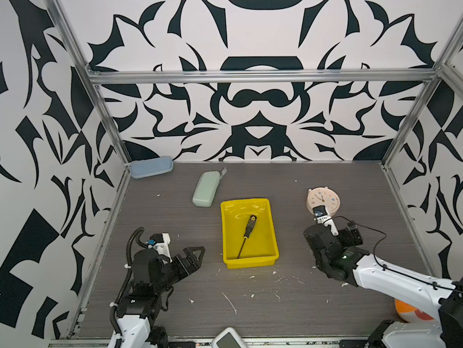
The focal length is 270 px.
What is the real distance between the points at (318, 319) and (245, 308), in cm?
22.0
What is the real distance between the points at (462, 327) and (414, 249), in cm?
61.8
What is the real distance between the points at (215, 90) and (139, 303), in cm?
75.2
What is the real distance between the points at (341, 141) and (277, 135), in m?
0.285
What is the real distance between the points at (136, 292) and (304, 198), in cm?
69.4
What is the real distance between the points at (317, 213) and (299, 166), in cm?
53.9
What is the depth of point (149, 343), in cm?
63.3
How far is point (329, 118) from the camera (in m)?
1.119
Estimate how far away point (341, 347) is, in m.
0.760
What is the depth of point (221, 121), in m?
1.119
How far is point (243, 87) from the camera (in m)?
1.006
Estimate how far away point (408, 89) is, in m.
1.017
